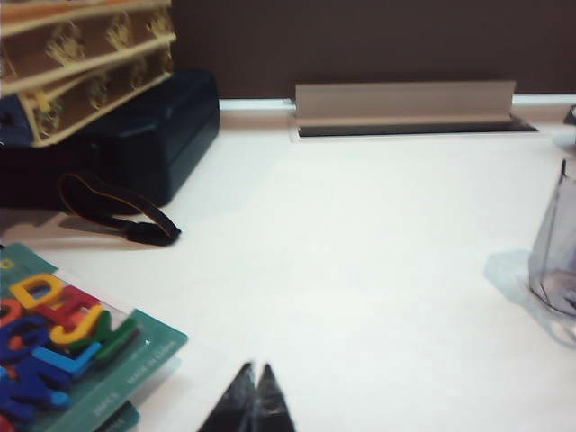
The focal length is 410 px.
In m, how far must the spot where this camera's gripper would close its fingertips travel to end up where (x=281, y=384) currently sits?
0.175

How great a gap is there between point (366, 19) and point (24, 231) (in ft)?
1.830

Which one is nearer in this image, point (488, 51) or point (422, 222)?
point (422, 222)

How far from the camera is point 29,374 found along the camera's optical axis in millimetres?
212

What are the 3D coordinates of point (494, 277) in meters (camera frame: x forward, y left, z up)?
(0.344, -0.166, -0.051)

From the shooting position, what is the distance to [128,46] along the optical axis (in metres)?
0.434

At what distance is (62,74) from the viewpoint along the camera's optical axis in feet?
1.159

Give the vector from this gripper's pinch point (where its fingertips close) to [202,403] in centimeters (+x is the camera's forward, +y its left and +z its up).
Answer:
(15.1, 4.7, -7.4)

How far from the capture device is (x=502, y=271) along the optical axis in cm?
35.1

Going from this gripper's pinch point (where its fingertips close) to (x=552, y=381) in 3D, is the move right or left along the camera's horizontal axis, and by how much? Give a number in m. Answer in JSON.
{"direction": "right", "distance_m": 0.172}

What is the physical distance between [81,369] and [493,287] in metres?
0.299

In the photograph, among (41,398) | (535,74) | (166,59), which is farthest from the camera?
(535,74)

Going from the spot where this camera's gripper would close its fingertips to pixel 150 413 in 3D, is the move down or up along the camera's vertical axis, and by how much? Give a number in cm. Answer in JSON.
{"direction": "down", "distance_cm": 7.7}

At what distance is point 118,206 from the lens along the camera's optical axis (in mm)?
413

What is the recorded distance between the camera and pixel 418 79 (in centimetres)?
70.7

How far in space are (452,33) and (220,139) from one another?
414 millimetres

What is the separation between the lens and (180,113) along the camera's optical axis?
0.458m

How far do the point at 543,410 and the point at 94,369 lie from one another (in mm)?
259

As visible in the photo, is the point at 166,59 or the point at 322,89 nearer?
the point at 166,59

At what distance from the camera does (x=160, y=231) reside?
38.2 cm

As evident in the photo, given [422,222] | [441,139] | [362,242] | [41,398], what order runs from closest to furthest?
[41,398] < [362,242] < [422,222] < [441,139]

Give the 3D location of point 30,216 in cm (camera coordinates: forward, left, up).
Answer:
(42.3, 27.4, 0.1)

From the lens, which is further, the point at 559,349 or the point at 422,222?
the point at 422,222

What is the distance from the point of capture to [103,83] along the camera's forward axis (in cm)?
42.0

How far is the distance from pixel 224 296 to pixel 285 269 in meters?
0.058

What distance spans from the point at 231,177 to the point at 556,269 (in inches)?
13.67

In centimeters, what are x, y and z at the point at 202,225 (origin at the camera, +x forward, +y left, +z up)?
(41.1, 9.3, -0.8)
